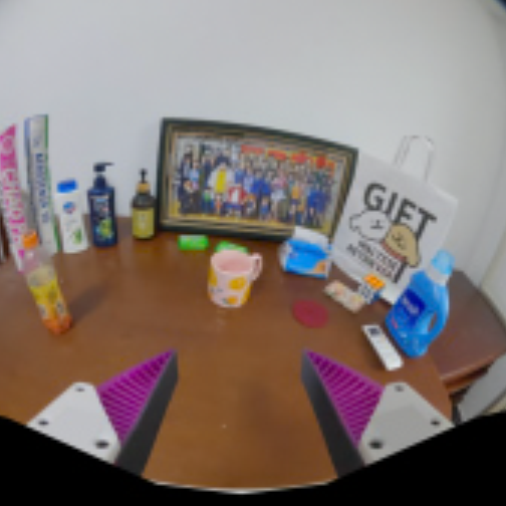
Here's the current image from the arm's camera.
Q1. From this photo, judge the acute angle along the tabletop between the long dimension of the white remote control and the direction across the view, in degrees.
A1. 75

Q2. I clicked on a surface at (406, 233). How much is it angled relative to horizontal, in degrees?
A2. 87

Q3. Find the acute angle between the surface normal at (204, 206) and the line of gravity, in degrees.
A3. 83

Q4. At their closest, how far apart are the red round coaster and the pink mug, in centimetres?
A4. 10.2

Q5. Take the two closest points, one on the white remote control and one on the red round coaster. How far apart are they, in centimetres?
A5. 8.8

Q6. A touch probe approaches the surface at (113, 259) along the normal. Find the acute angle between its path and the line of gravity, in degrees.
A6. 0

